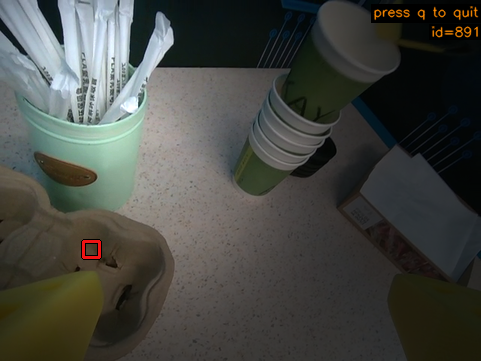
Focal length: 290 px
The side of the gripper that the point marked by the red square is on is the left.
